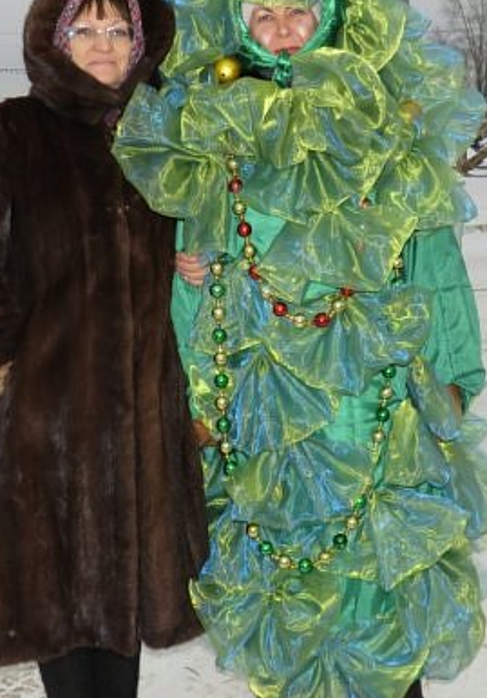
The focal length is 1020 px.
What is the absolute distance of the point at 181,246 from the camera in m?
2.35

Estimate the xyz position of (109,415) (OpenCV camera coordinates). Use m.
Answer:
(-0.29, 0.14, 2.24)

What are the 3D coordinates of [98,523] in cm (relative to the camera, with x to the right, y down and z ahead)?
(-32, 38, 227)

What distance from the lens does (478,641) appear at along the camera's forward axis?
244cm

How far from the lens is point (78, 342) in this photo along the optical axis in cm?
221

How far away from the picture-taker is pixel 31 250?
2176 mm

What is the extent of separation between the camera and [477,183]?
75.9 feet

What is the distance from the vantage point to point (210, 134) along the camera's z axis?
222cm

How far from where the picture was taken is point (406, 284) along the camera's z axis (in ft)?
7.63

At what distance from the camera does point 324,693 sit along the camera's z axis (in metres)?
2.36

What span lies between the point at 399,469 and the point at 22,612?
2.94ft

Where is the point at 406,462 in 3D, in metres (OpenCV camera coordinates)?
(0.37, 0.26, 2.33)

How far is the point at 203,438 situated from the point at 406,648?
0.66 metres

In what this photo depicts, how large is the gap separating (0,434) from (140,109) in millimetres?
786

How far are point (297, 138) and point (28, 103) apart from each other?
1.98 feet

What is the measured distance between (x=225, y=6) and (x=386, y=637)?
4.92ft

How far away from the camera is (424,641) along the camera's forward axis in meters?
2.34

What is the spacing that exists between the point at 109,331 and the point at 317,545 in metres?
0.68
